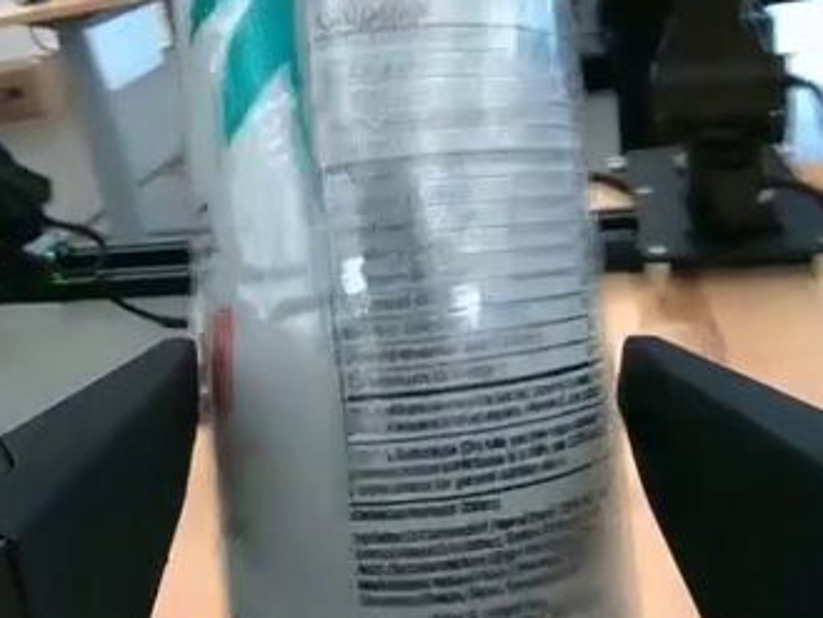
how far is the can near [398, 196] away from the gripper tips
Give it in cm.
The gap is 2.7cm.
